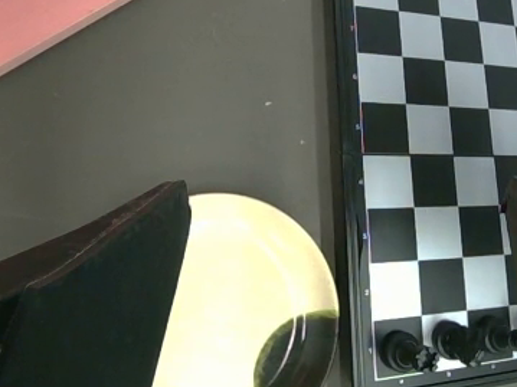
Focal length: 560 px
[request] Width of the tiny black pawn at pixel (402, 354) please. Measure in cm.
[reply] ~2.3 cm
[request] Say the depth of the board at pixel (473, 64). Measure in cm.
[reply] ~42.9 cm
[request] What's the depth to the tiny black pawn at pixel (402, 354)? Measure in cm.
[reply] ~34.6 cm
